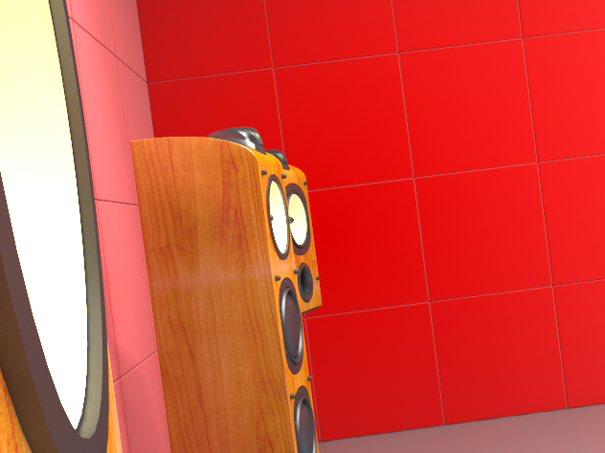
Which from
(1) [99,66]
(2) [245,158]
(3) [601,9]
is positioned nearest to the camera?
(2) [245,158]

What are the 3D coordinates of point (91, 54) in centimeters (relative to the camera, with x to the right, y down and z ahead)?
(-62, -50, 255)

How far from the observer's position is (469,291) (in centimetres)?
336

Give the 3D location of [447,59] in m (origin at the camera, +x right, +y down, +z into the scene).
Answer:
(0.58, -0.66, 3.36)

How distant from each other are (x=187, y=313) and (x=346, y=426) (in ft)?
6.47

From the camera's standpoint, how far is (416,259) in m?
3.36

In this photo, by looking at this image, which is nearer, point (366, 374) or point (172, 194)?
point (172, 194)

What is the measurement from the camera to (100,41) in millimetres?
2681

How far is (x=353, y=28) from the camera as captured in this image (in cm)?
337

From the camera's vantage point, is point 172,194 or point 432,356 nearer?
point 172,194

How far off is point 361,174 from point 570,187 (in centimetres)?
84

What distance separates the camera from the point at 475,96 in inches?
132

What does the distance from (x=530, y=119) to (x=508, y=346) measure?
2.99ft

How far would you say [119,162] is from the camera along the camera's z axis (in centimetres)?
272

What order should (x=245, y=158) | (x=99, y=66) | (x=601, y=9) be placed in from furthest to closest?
1. (x=601, y=9)
2. (x=99, y=66)
3. (x=245, y=158)

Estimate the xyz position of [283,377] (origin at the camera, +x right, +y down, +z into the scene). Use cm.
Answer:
(-3, 27, 151)

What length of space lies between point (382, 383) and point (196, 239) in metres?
1.99

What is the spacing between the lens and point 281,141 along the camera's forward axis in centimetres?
338

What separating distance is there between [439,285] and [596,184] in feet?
2.46

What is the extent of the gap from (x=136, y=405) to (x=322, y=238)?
44.4 inches

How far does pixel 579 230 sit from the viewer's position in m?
3.35

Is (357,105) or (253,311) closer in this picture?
(253,311)

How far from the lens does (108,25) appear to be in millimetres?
2834
